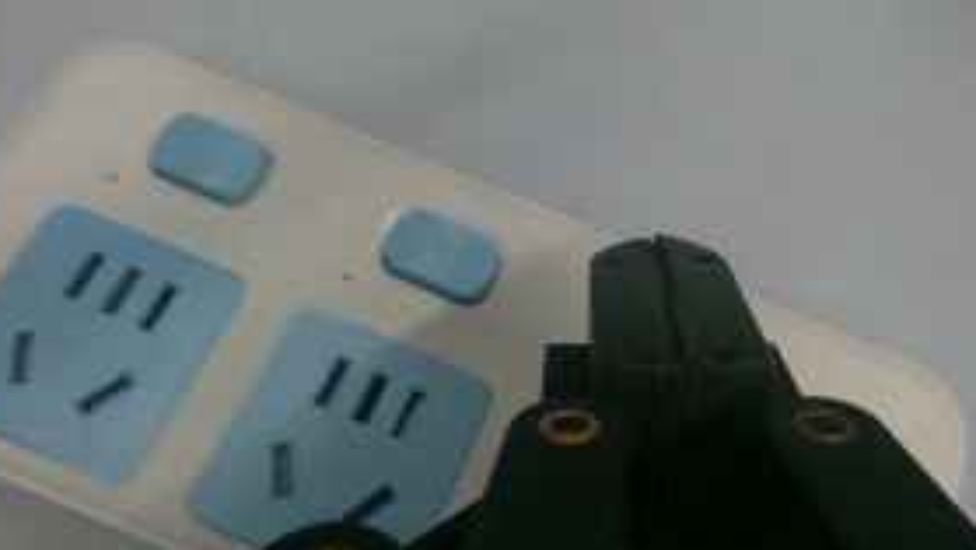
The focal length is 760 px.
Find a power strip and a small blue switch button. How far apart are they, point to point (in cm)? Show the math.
Power strip: pixel (211, 324), depth ≈ 11.5 cm
Small blue switch button: pixel (208, 155), depth ≈ 12.4 cm
Difference across the image ≈ 2.7 cm
Depth difference = 12.4 − 11.5 = 0.9 cm
Total distance = √(difference across the image² + depth difference²) = √(2.7² + 0.9²) = 2.8 cm
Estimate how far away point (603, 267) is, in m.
0.109
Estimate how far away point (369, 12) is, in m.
0.174
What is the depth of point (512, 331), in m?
0.121
